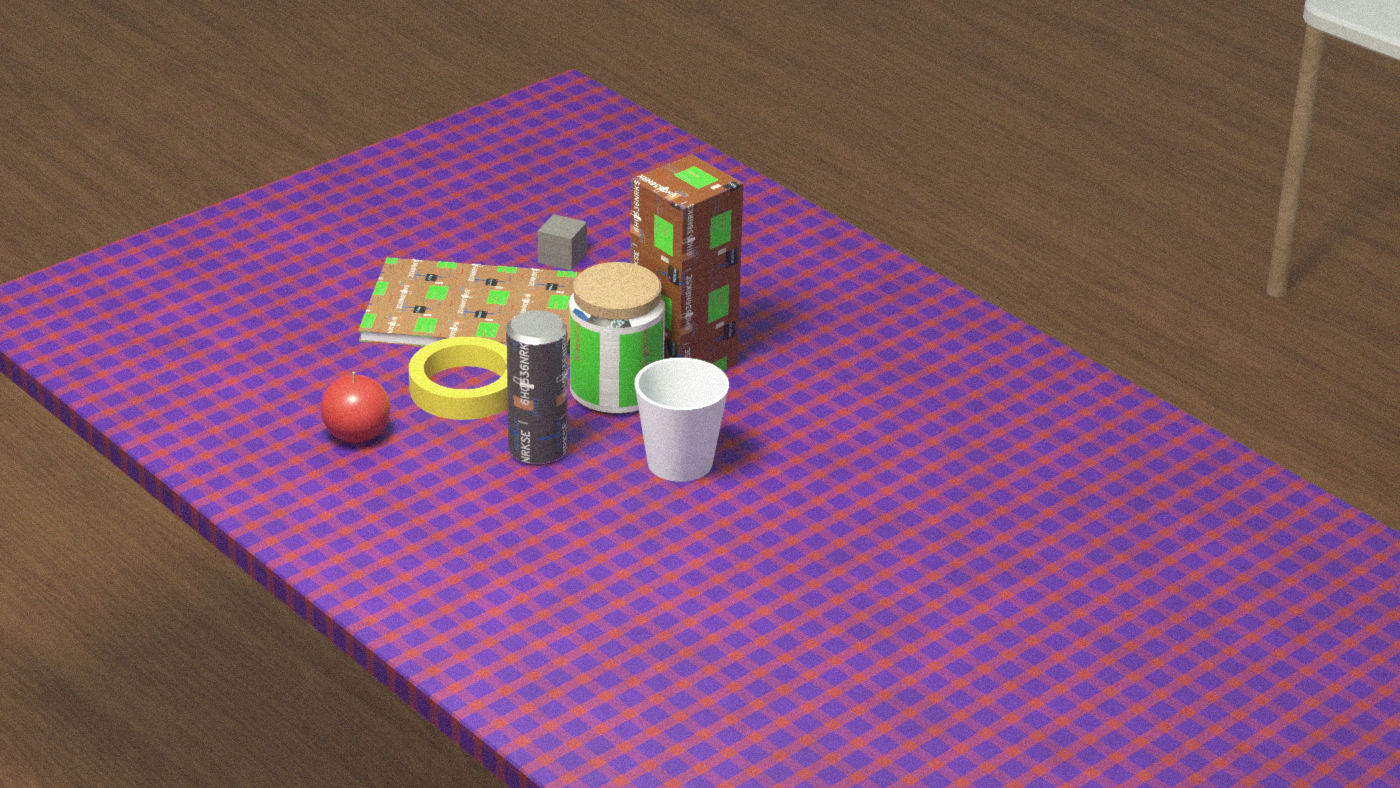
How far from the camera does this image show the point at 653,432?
255.2 centimetres

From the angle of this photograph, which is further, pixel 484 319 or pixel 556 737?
pixel 484 319

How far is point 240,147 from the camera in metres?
4.549

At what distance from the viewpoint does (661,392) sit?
2595 millimetres

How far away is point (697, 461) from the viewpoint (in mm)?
2567

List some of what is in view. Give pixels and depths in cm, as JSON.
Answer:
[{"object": "box", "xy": [692, 255], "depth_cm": 262.5}, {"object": "cup", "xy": [681, 416], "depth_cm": 252.7}]

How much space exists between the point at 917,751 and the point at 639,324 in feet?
1.717

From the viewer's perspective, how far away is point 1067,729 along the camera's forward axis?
230.8 cm

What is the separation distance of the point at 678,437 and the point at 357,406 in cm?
28.8

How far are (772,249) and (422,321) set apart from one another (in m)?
0.374

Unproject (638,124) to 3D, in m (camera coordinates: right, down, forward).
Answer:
(-0.066, -0.288, 3.126)

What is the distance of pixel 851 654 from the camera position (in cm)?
238.1

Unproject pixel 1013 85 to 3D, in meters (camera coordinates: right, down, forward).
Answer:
(0.512, -0.504, 4.777)

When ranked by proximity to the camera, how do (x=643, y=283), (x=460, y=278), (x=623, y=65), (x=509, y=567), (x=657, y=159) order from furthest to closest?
(x=623, y=65)
(x=657, y=159)
(x=460, y=278)
(x=643, y=283)
(x=509, y=567)

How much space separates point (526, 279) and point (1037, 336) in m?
0.495

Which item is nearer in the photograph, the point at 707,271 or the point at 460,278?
the point at 707,271

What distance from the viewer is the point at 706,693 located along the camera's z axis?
2.336 meters

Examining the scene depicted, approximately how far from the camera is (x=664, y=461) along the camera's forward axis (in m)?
2.567
